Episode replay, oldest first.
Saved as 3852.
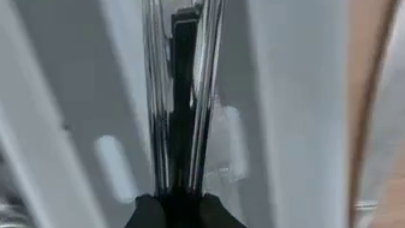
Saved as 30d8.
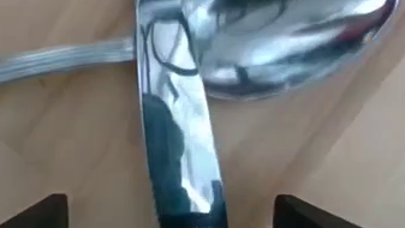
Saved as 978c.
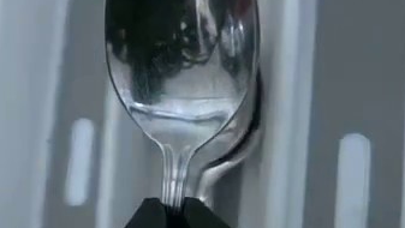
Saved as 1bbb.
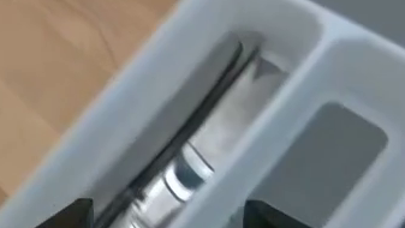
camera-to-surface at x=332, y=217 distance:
18.9 cm
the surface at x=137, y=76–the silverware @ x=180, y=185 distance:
5.8 cm
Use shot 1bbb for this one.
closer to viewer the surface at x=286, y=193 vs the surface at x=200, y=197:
the surface at x=200, y=197
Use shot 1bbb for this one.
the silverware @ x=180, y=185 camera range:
19.3 cm
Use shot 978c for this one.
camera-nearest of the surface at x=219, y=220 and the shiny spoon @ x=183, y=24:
the surface at x=219, y=220
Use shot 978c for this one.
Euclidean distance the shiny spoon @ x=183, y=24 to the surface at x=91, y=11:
10.1 cm
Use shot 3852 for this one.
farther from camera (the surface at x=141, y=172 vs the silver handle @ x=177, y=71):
the surface at x=141, y=172
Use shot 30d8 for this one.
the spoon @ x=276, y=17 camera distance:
10.5 cm
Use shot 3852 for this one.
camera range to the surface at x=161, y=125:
10.5 cm
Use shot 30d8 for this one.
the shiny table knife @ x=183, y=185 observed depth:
9.8 cm
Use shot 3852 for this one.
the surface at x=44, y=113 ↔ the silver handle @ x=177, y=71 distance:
9.2 cm
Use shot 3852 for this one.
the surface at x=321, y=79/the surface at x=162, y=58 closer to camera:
the surface at x=162, y=58
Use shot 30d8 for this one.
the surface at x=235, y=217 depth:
11.3 cm
